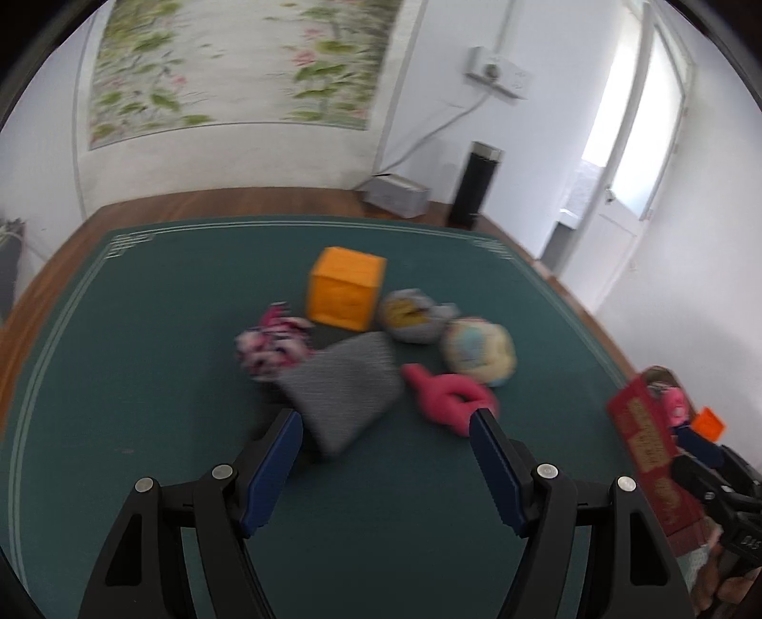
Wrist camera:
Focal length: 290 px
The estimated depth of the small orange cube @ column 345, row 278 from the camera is 9.5 inches.
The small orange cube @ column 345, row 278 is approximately 2.3 inches in width.
